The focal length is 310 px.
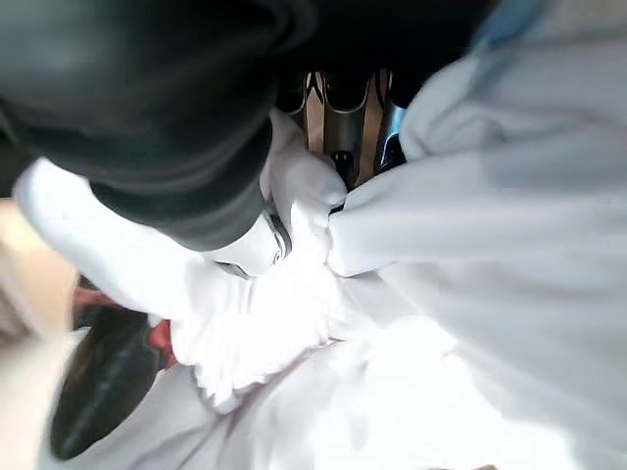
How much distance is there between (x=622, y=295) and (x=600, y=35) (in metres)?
0.06

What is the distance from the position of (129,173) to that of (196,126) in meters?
0.02

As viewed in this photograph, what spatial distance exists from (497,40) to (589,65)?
20 mm

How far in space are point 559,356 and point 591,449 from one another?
41 millimetres

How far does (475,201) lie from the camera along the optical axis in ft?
0.25

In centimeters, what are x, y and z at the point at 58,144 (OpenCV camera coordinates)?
(-4.7, -2.0, 6.0)

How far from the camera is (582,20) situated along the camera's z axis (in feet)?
0.20

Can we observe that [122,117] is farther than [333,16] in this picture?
No

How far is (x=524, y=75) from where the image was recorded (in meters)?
0.07

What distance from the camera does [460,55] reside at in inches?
3.17

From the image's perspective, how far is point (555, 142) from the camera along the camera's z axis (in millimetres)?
66

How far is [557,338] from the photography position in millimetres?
79

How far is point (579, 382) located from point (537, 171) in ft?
0.19

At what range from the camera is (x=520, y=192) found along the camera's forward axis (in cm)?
7.1

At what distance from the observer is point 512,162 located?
7.1cm

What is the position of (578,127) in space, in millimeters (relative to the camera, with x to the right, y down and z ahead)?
(58, -25, 64)

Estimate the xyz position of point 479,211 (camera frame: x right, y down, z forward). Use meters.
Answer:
(0.044, -0.009, 0.075)

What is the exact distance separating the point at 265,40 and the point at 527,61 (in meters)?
0.06

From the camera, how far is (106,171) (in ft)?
0.22
